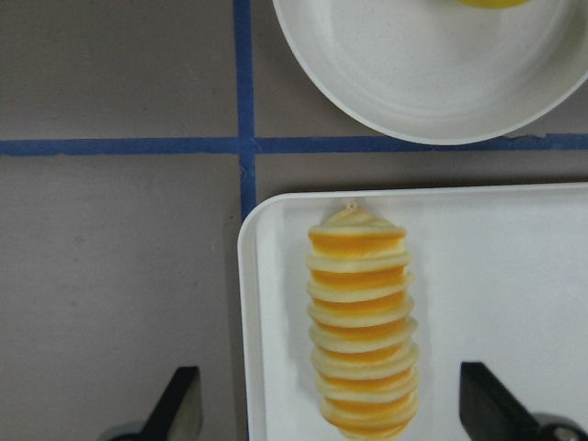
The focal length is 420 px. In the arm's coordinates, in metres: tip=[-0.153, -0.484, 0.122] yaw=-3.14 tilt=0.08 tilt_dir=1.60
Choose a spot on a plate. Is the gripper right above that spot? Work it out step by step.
Plate: pixel (442, 73)
Spot straight below the gripper: (316, 292)
Error right in the picture ≈ 0.076 m
Error up in the picture ≈ 0.127 m
Picture right, in the arm's axes = (cos(yaw), sin(yaw)) = (cos(-3.14), sin(-3.14)) = (-1.000, -0.002)
Picture up, in the arm's axes = (-sin(yaw), cos(yaw)) = (0.002, -1.000)
Move = error right × picture right + error up × picture up = 0.076 × (-1.000, -0.002) + 0.127 × (0.002, -1.000) = (-0.076, -0.127) m
New position = tip + move = (-0.153, -0.484) + (-0.076, -0.127) = (-0.229, -0.611) m
Distance to move = √((-0.076)² + (-0.127)²) = 0.148 m
Lined up (within 0.02 m)? 0.148 ≥ 0.02, so no
